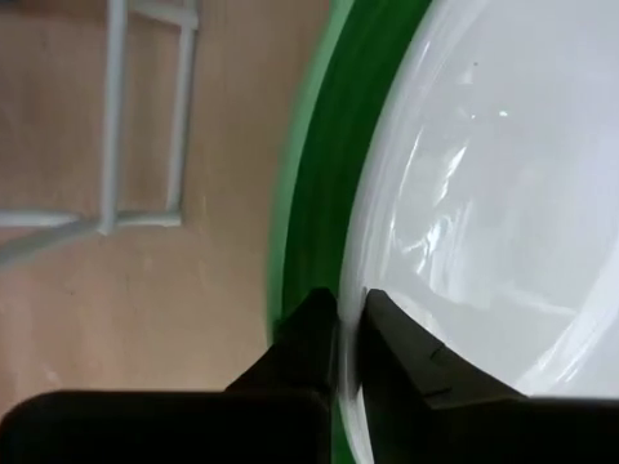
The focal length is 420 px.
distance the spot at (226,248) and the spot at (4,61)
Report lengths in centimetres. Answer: about 9.8 cm
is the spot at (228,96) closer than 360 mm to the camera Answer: yes
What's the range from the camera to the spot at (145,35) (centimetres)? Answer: about 14.3 cm
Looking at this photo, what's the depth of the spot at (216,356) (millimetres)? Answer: about 175 mm
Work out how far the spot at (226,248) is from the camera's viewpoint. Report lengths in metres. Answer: about 0.166 m
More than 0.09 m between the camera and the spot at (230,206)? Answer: yes
